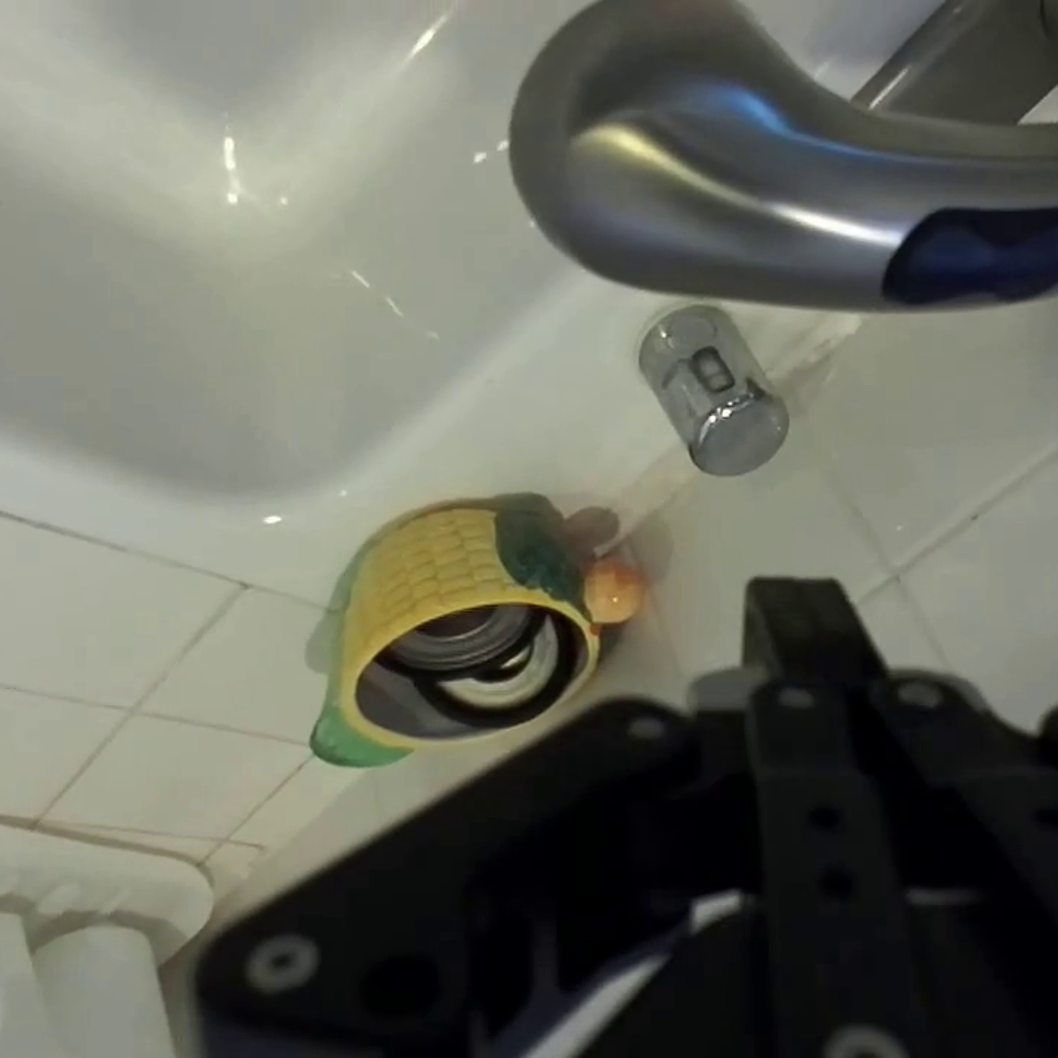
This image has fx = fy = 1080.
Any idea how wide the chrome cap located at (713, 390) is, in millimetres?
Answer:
40 mm.
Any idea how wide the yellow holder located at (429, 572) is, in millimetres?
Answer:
137 mm.
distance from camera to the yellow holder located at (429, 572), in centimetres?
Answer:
44.9 cm.
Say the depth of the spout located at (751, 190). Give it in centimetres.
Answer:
17.7 cm.
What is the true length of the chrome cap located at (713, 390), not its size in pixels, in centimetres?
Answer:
7.3 cm.
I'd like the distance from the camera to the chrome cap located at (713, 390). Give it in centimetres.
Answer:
41.3 cm.
